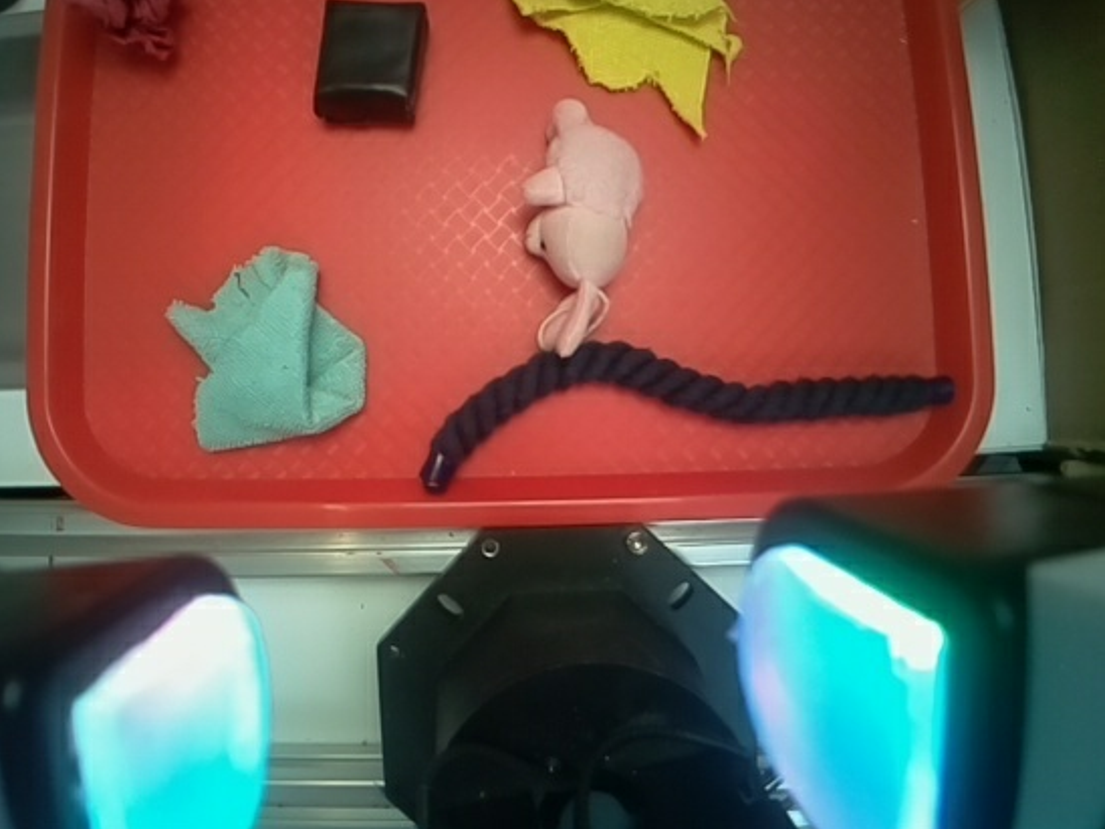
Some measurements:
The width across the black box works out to 41 mm.
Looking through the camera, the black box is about 259 mm away.
